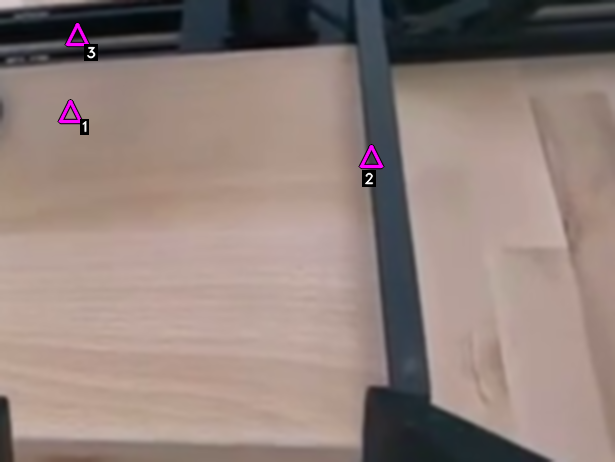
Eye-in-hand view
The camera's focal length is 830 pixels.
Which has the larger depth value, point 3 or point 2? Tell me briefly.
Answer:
point 3
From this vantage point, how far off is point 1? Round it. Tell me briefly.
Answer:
I'd estimate 0.36 m.
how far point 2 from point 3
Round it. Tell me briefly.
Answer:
Straight line: 0.39 m.
